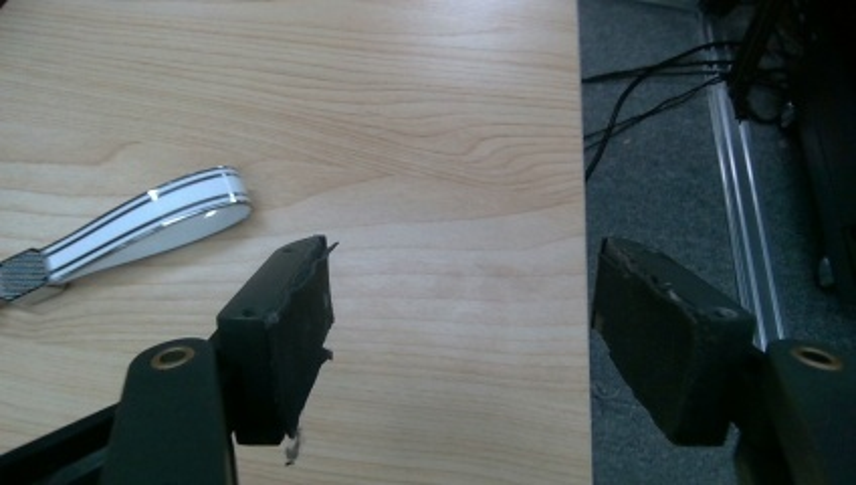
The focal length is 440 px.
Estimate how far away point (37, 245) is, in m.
0.166
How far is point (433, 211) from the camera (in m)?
0.187
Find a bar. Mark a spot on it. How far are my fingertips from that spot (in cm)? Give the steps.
Where the fingertips would meet: pixel (461, 267), depth ≈ 11.2 cm
Bar: pixel (142, 235), depth ≈ 15.4 cm
Forward = object depth − fingertip depth = 15.4 − 11.2 = 4.2 cm
Right of the fingertips ≈ -10.9 cm
Down from the fingertips ≈ -0.9 cm
Straight-line distance = √(forward² + right² + down²) = √(4.2² + (-10.9)² + (-0.9)²) = 11.7 cm
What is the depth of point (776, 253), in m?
0.961
